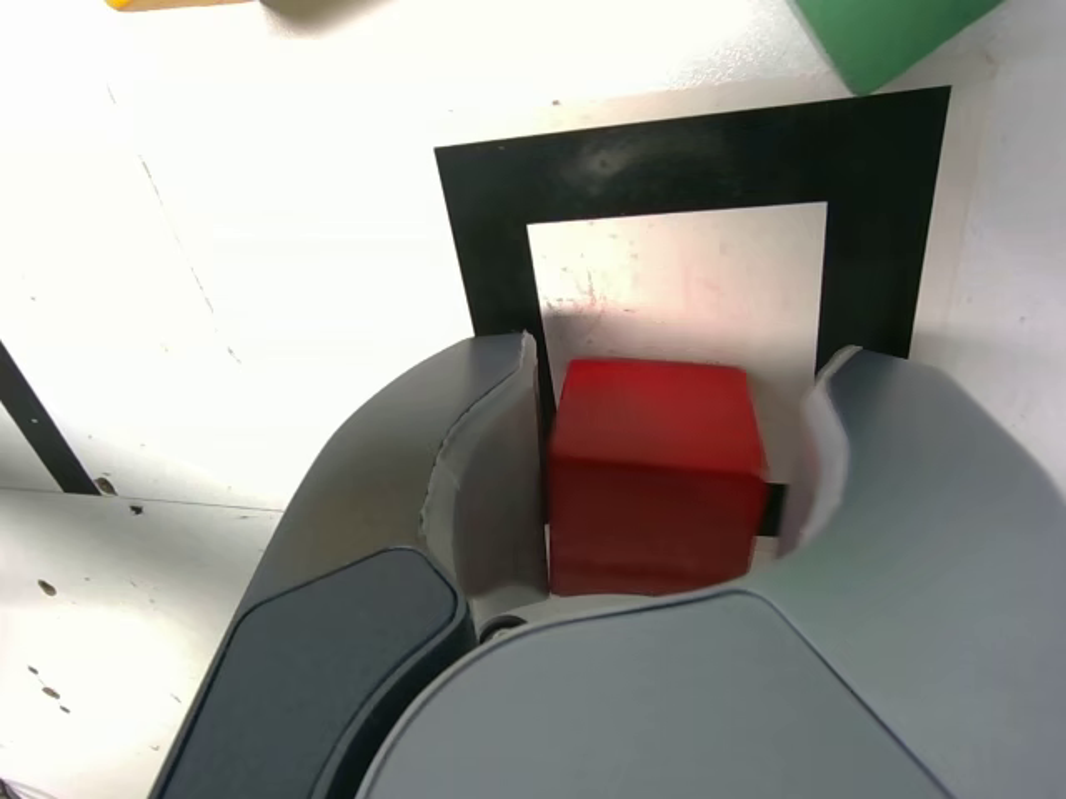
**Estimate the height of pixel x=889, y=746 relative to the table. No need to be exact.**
Approximately 10 cm.

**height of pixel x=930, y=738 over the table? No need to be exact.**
Approximately 10 cm.

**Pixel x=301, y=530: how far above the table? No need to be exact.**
Approximately 9 cm.

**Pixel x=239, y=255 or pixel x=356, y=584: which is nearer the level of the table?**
Pixel x=239, y=255.

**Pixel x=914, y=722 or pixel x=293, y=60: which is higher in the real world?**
Pixel x=914, y=722.

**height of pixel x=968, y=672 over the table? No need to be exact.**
Approximately 10 cm.

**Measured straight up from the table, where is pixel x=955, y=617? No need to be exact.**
Approximately 9 cm.

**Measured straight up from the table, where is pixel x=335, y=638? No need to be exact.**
Approximately 10 cm.

